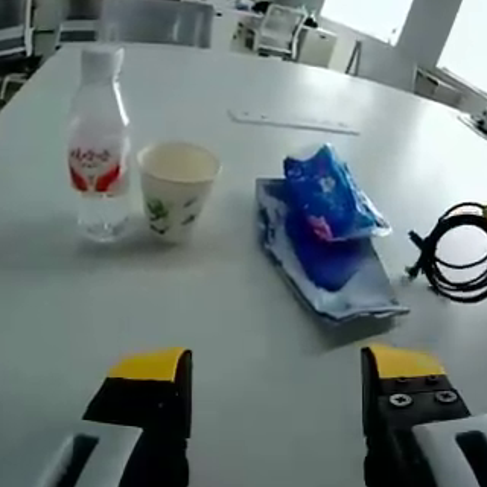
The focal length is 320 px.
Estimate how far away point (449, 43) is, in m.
2.442
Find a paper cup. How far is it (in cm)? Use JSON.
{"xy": [178, 186], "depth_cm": 25.1}
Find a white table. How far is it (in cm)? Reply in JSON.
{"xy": [55, 320], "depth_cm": 19.8}
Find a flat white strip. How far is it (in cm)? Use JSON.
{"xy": [291, 122], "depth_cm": 62.3}
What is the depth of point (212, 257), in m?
0.301
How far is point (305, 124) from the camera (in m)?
0.637
